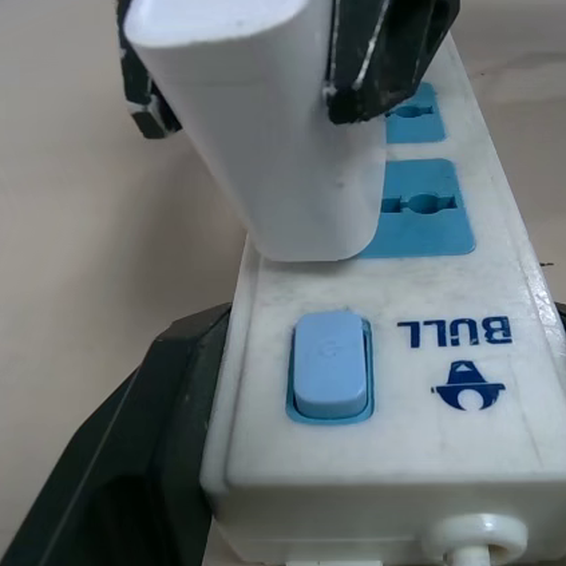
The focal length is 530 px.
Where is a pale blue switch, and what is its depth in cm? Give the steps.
Pixel: (331, 376)
Edge pixels: (293, 365), (365, 365)
Size in pixels = 365 − 293 = 72 px
Real size ≈ 1.1 cm
Distance = focal length × real size / size in pixels = 530 × 1.1 / 72 = 8.1 cm
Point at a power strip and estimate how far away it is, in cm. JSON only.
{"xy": [479, 448], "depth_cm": 7.0}
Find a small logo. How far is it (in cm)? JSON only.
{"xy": [464, 379], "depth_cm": 7.9}
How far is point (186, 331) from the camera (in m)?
0.089
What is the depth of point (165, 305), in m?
0.139
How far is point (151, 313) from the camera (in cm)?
13.7
